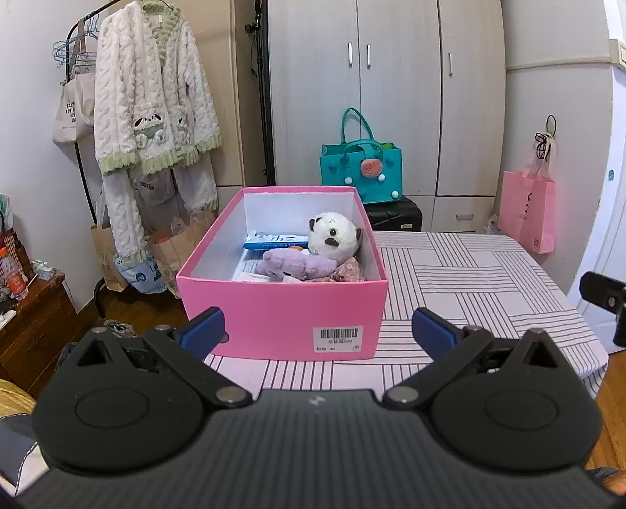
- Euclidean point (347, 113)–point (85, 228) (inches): 54
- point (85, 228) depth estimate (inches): 45
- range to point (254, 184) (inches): 55
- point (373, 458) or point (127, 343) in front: point (373, 458)
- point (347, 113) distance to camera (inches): 42
